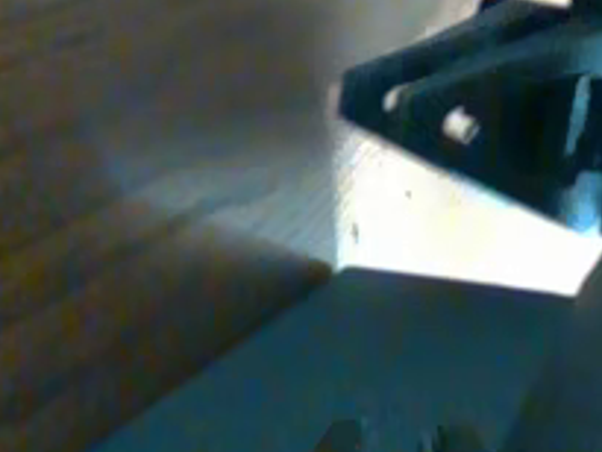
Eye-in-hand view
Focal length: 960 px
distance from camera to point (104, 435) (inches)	8.5
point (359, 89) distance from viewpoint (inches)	10.6
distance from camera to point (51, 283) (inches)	7.7
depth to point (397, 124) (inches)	9.8
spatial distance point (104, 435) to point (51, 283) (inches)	1.6
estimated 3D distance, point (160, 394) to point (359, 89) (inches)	3.9
